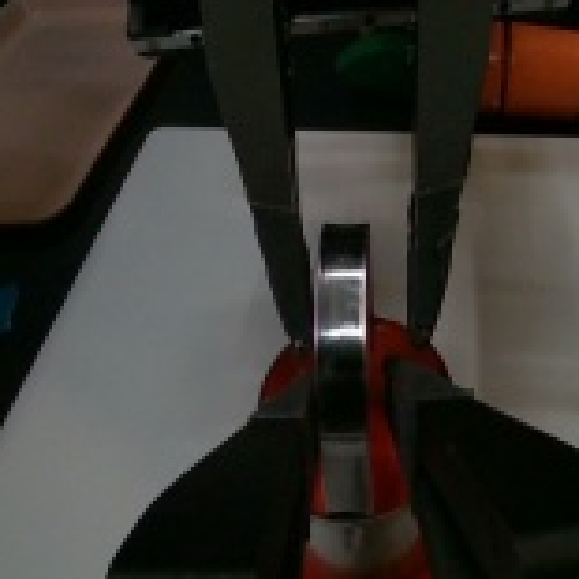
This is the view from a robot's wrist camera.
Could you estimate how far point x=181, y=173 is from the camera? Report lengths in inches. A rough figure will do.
Approx. 12 inches.
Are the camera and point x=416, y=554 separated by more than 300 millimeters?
No.
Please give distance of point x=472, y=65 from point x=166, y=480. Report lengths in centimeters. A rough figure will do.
Approx. 14 centimeters.
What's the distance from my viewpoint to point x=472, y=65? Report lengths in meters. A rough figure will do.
Approx. 0.15 meters.
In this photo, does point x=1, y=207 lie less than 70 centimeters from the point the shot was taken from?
Yes.
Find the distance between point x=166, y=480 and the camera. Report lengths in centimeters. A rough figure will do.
Approx. 20 centimeters.
